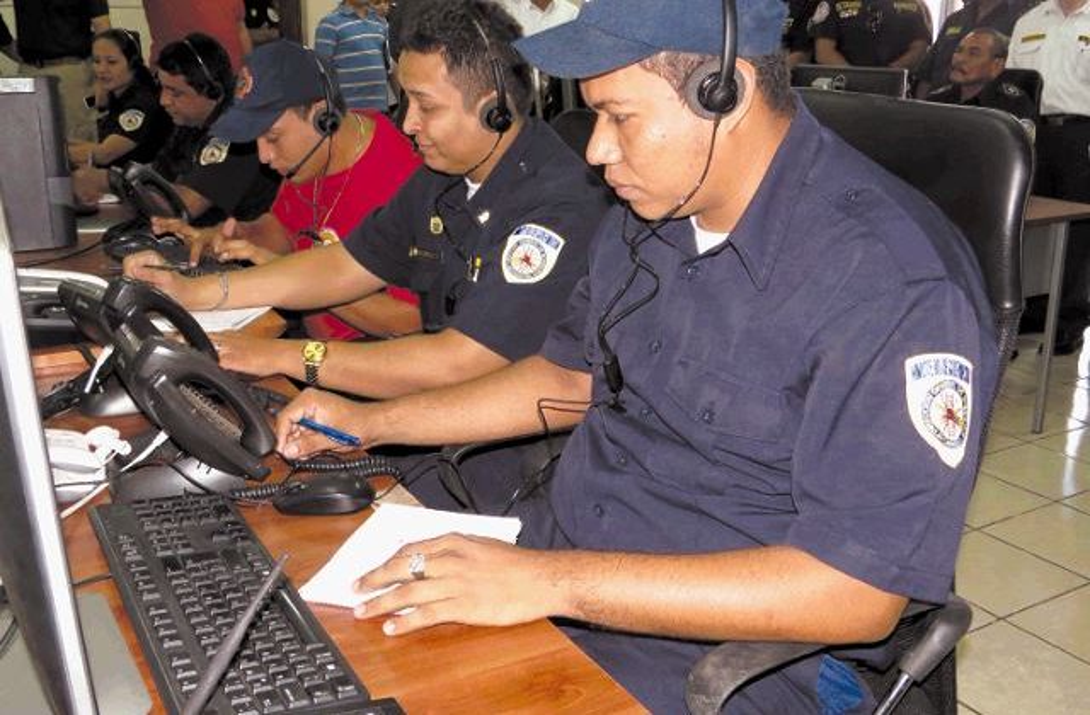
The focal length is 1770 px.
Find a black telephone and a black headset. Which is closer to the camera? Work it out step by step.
Black telephone: pixel (174, 392), depth ≈ 200.1 cm
Black headset: pixel (498, 106), depth ≈ 264.8 cm
Comparison: 200.1 < 264.8
Closer: black telephone
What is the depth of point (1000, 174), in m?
2.027
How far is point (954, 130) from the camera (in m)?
2.076
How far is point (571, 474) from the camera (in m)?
2.197
